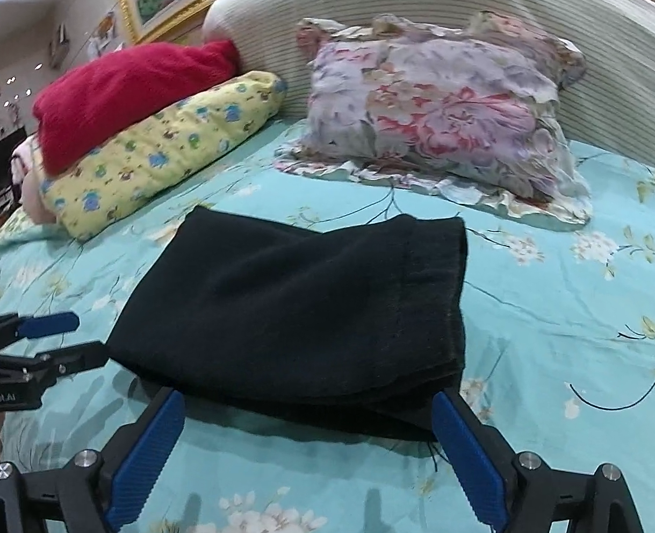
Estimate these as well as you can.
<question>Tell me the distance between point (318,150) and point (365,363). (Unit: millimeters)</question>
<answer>About 388 mm</answer>
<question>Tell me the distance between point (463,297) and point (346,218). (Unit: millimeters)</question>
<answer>About 160 mm</answer>
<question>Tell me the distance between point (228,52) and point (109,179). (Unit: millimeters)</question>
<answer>About 368 mm</answer>
